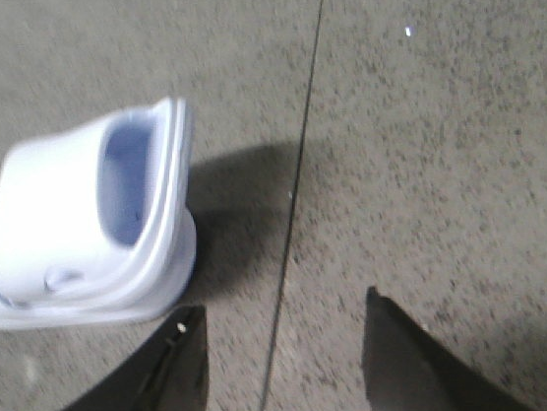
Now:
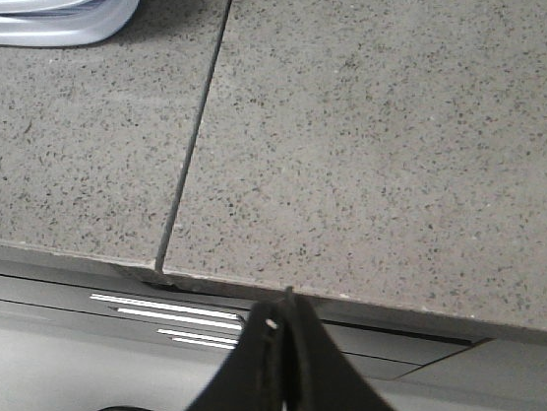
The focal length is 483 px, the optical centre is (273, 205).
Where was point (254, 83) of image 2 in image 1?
[322, 352]
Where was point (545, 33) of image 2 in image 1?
out of view
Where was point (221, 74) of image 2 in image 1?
[284, 341]
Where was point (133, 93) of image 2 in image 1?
hidden
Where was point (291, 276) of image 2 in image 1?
out of view
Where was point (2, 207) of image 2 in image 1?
out of view
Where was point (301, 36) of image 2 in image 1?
[373, 278]
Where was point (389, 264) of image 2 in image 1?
out of view
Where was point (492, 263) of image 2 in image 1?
out of view
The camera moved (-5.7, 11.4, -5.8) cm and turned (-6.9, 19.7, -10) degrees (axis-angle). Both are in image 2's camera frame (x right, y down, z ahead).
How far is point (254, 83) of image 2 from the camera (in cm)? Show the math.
Same point in image 1: (322, 352)
Lens distortion: small
With the camera's turn undone = (322, 352) rotated by (6.9, -19.7, 10) degrees = (133, 285)
Disparity in y = 285 - 83 = 202 px
Pixels from centre = 285 - 205 = 80 px
Depth = (focal length * move down - pixels from centre * move ahead) / disparity = (483 * 11.4 - 80 * (-5.8)) / 202 = (5506.2 - (-464)) / 202 = 5970.2 / 202 = 29.6 cm
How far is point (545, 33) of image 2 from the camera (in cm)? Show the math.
Same point in image 1: out of view, so can't triangulate
Estimated depth ≈ 29.5 cm
